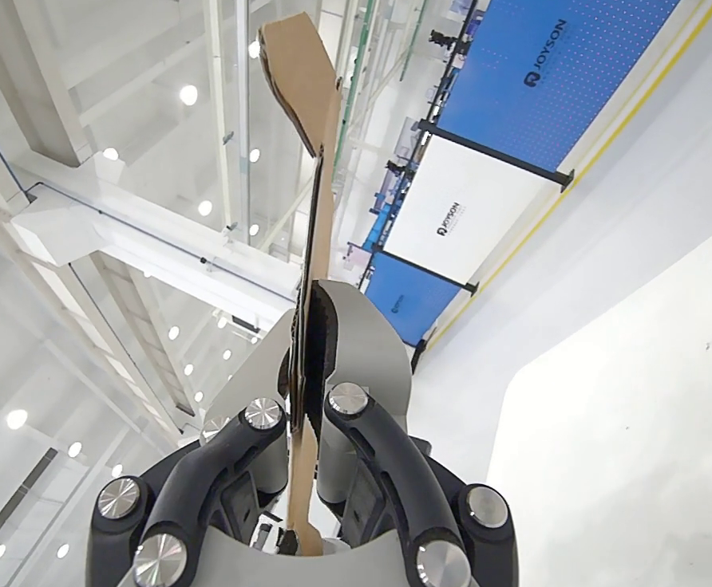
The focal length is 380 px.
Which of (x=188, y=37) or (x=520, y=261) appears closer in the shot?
(x=520, y=261)

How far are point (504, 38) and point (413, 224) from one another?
5.327 ft

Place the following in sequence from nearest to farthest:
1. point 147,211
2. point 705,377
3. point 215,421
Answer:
point 215,421 < point 705,377 < point 147,211

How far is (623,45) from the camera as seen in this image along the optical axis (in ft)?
7.593

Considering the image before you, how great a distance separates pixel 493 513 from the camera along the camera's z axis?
70 millimetres

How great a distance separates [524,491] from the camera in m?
0.529

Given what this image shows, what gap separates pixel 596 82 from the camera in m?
2.496

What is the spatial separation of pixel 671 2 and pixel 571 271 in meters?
1.605

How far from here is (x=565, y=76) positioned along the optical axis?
253.5 cm

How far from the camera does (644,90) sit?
234.5 centimetres

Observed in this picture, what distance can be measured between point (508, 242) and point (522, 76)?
4.722 feet

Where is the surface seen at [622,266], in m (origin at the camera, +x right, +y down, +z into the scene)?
(1.230, -0.118, 1.840)

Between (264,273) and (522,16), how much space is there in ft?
8.681

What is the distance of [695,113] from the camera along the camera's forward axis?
1.786 meters

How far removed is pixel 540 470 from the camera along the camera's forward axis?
1.706ft

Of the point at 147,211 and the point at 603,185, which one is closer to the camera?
the point at 603,185

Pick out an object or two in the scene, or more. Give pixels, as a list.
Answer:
- cardboard (314, 211)

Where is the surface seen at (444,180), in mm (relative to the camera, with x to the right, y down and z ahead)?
(717, -941, 3326)
